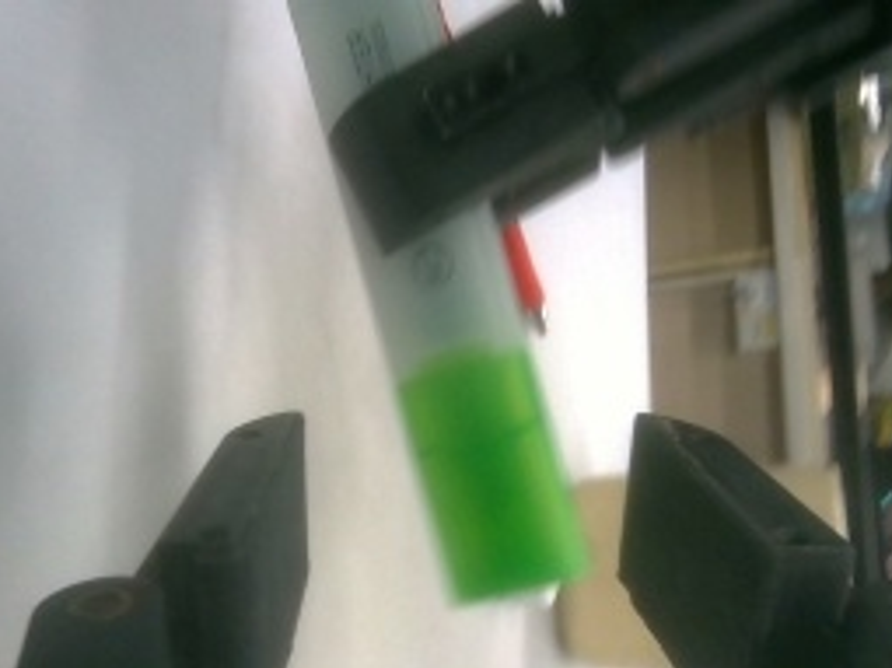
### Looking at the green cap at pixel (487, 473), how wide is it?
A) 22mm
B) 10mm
A

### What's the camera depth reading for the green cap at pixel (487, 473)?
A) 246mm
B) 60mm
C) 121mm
C

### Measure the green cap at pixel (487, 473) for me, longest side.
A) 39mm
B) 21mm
A

